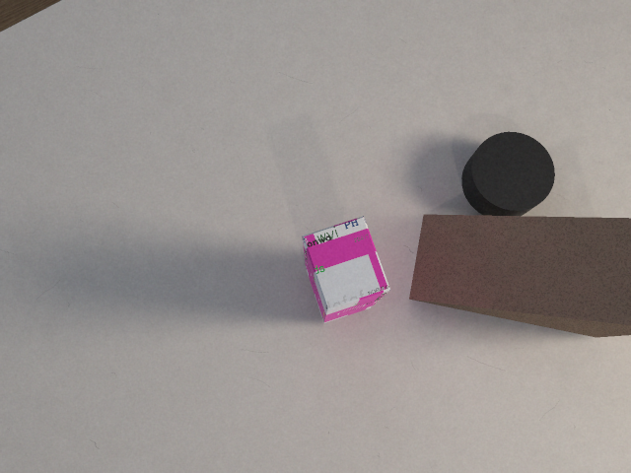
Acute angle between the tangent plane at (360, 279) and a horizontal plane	0 deg
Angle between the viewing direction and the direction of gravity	12 deg
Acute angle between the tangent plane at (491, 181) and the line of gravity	90 deg
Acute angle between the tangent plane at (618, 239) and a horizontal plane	35 deg
